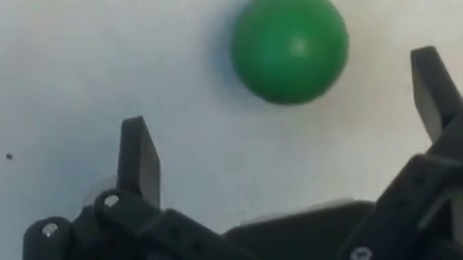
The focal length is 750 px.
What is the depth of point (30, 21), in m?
0.30
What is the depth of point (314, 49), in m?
0.27
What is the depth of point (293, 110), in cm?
32.2
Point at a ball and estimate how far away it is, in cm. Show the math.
Pixel: (289, 46)
Edge pixels: (247, 87), (332, 2)
Size in the image = √((332 − 247)² + (87 − 2)²) = 120 px
Physical size ≈ 4.2 cm
Depth = focal length × physical size / size in the image = 750 × 4.2 / 120 = 26.2 cm
